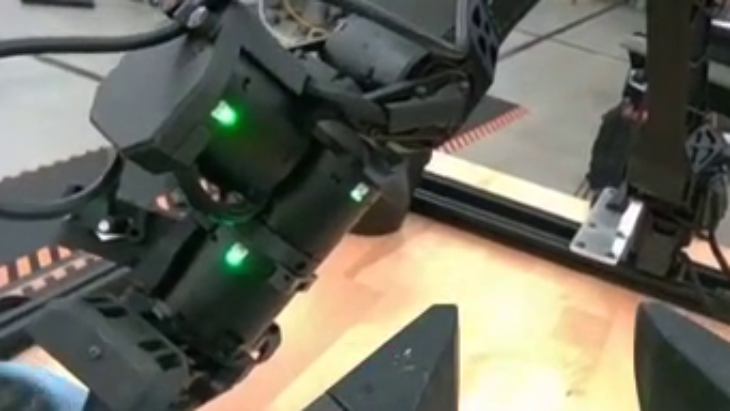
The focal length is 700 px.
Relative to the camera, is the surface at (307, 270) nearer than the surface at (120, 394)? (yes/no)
No
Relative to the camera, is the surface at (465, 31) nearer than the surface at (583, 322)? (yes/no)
Yes
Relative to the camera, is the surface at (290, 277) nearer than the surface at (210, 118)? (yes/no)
No
